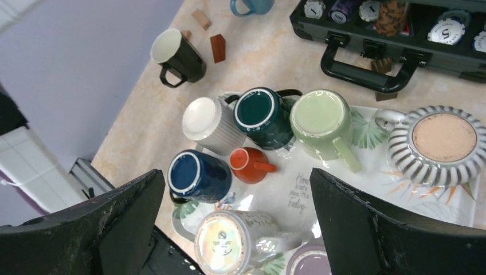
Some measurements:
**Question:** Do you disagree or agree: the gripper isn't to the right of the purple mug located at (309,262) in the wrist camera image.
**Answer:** agree

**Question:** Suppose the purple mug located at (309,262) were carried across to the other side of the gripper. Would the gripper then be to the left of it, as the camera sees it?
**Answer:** no

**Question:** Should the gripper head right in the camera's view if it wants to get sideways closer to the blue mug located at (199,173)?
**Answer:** no

